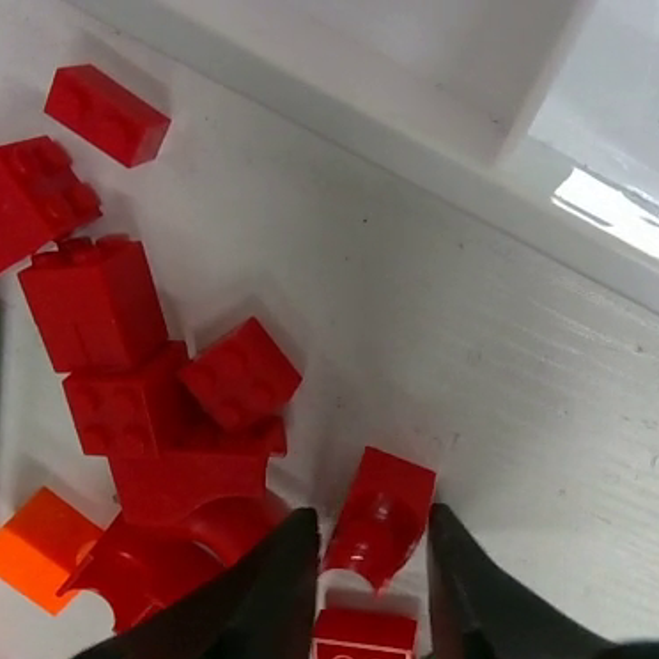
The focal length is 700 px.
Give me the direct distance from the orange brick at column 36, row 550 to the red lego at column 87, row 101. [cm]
9.7 centimeters
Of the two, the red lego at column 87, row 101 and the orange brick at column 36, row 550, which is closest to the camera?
The red lego
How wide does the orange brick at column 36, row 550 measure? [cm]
1.7 centimeters
